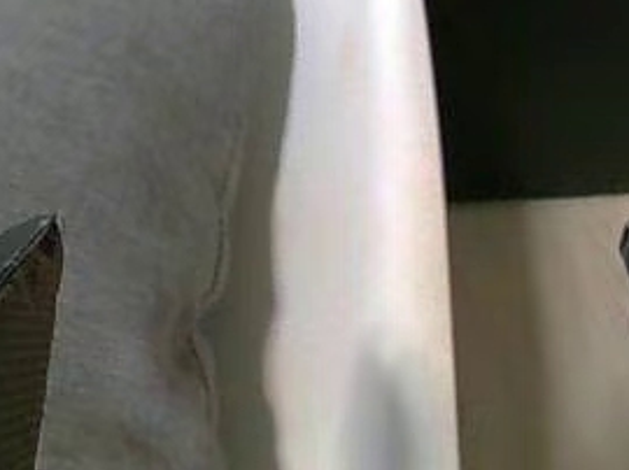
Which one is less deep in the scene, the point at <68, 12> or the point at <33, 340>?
The point at <33, 340> is nearer the lens.
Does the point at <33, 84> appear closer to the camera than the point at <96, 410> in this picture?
nope
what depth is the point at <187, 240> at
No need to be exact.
The point at <187, 240> sits about 259 millimeters away.
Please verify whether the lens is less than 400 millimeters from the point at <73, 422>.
yep
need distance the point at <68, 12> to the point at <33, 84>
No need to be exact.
Around 32 millimeters, point to point.
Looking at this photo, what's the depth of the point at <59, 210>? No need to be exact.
That's 234 millimeters.
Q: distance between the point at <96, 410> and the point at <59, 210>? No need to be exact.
approx 52 millimeters
